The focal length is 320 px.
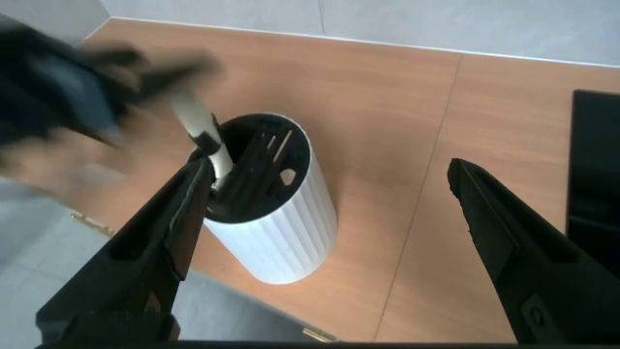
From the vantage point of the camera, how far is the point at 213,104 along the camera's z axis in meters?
0.744

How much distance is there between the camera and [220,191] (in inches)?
12.62
